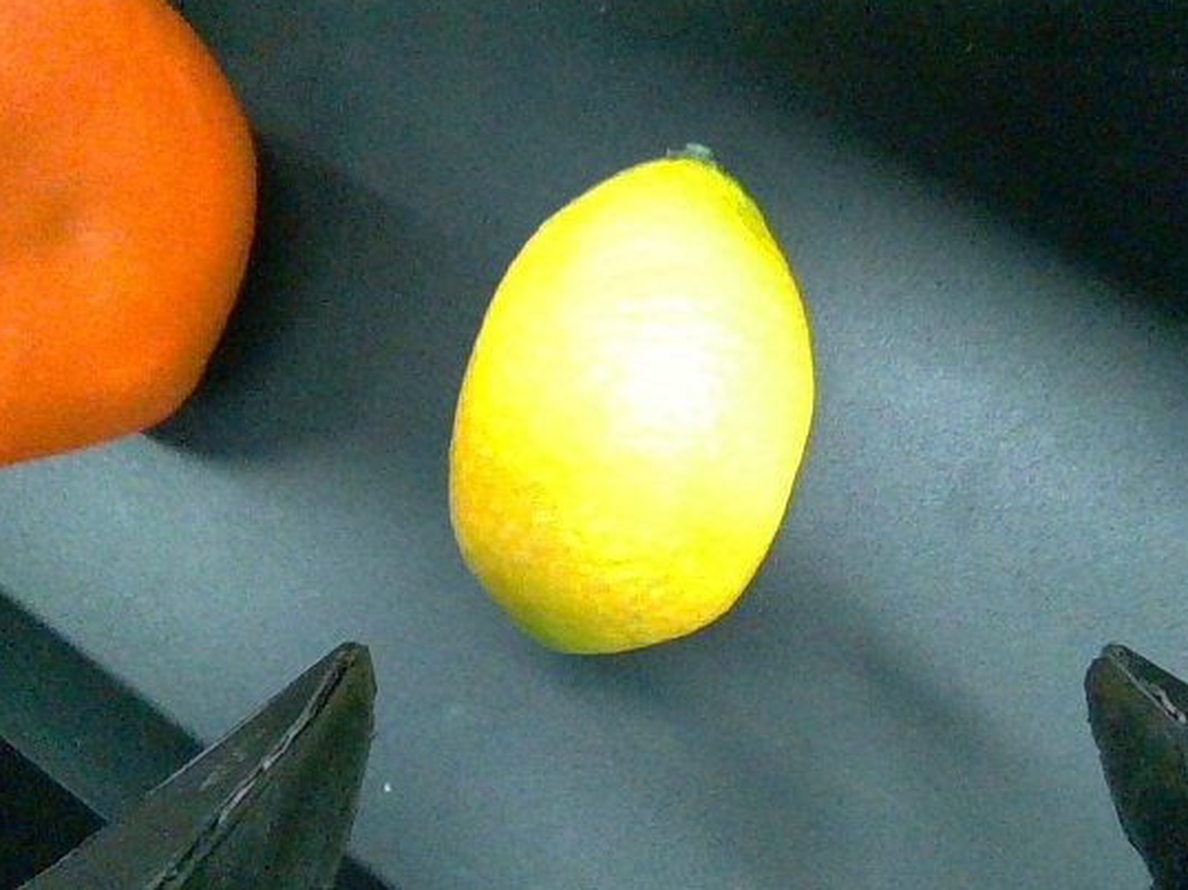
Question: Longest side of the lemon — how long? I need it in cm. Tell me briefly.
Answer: It comes to about 8.2cm.

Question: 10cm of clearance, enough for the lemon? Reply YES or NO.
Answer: YES

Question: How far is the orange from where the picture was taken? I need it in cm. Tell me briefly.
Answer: I'd estimate 12.6cm.

